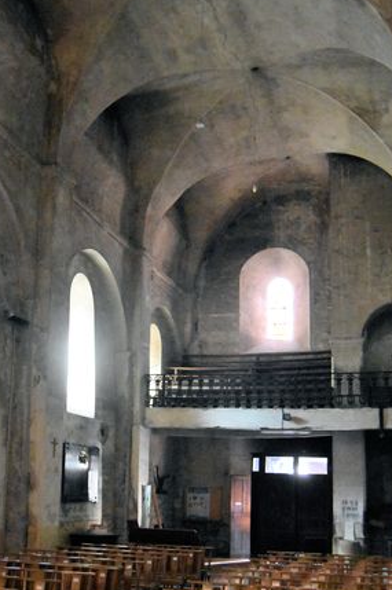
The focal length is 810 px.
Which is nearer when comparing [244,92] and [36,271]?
[36,271]

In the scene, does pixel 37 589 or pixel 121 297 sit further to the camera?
pixel 121 297

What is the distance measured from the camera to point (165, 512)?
79.3 feet

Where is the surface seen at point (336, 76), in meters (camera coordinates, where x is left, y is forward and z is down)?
(-3.29, 19.48, -5.13)

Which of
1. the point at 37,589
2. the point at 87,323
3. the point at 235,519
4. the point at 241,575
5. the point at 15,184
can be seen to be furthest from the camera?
the point at 235,519

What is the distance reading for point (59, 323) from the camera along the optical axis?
16.6m

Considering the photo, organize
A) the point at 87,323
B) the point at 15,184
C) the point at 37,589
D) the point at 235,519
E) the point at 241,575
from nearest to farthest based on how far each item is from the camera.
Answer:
the point at 37,589 → the point at 241,575 → the point at 15,184 → the point at 87,323 → the point at 235,519

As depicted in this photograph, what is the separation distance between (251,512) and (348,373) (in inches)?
246

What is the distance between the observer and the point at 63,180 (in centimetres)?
1686

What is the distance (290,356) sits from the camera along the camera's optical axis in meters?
25.5

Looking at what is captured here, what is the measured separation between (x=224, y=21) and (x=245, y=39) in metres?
0.76

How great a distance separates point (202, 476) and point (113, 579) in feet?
52.7

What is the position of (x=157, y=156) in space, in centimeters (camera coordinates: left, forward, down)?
(101, 2134, -362)

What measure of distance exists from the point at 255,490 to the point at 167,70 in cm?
1298

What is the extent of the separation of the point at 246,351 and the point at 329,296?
3.15m

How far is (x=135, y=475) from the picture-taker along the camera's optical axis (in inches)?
788

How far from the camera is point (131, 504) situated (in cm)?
1968

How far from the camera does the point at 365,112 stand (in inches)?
772

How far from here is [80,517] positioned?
17681mm

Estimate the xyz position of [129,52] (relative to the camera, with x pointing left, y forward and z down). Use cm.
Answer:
(143, 1770, -523)

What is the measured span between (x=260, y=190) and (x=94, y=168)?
867 cm

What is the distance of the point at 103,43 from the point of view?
16762mm
